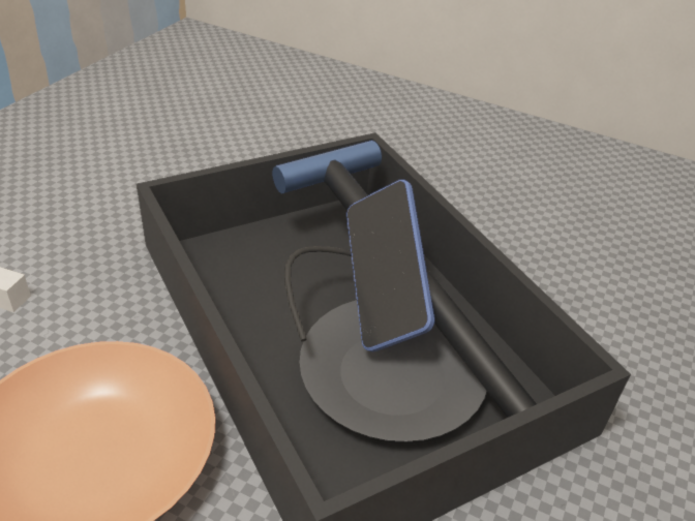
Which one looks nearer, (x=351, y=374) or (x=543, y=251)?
(x=351, y=374)

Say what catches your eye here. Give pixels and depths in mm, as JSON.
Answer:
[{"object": "hammer", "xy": [441, 302], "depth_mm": 584}, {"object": "phone", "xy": [389, 268], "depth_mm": 591}, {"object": "bowl", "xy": [84, 437], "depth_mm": 524}, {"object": "plate", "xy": [387, 380], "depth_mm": 581}]

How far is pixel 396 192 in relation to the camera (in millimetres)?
612

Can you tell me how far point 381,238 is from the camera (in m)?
0.607

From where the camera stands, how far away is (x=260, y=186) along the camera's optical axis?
0.716 m

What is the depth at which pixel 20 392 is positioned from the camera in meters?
0.530

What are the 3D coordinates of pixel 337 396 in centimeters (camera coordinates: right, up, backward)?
(-0.8, -10.9, -55.7)

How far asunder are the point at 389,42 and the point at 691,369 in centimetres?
62.6

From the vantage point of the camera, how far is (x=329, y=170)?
675mm

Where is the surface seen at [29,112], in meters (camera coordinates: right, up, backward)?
(-0.401, 0.187, -0.889)

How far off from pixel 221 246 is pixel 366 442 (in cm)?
27.0

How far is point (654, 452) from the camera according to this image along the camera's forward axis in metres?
0.550

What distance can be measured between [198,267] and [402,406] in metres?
0.250

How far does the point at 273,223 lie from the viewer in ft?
2.431

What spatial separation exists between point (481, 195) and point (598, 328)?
0.226 m

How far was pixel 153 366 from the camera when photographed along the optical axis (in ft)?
1.824

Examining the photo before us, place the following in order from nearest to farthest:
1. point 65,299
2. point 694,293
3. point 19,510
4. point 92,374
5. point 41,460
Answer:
point 19,510 < point 41,460 < point 92,374 < point 65,299 < point 694,293

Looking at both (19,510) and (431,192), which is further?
(431,192)
